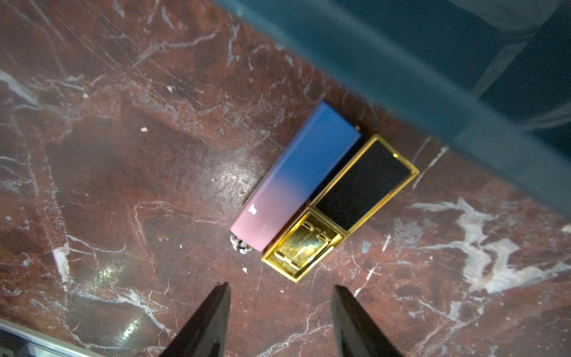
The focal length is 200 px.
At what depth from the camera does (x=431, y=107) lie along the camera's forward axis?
8.3 cm

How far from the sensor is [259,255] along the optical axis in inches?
5.04

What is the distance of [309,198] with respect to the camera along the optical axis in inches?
3.55

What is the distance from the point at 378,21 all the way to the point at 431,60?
25mm

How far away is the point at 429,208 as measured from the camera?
0.103m

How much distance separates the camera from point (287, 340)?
160 millimetres

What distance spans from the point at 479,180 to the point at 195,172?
0.142 metres

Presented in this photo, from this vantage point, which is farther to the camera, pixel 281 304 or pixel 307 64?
pixel 281 304

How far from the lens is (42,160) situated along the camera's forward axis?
117 mm

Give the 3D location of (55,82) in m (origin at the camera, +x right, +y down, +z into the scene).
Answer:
(-0.109, -0.044, 0.098)

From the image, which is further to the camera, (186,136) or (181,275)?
(181,275)

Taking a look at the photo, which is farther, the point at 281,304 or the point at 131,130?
the point at 281,304

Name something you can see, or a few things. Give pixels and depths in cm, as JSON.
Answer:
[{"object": "marble", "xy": [123, 155], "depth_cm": 11.0}]

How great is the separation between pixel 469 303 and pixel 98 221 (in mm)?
242

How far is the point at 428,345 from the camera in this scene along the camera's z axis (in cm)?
14.5

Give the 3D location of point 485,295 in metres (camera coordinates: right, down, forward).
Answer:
(0.126, 0.066, 0.122)

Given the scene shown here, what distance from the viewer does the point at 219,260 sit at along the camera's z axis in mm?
133

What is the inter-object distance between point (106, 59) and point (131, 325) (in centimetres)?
19.6
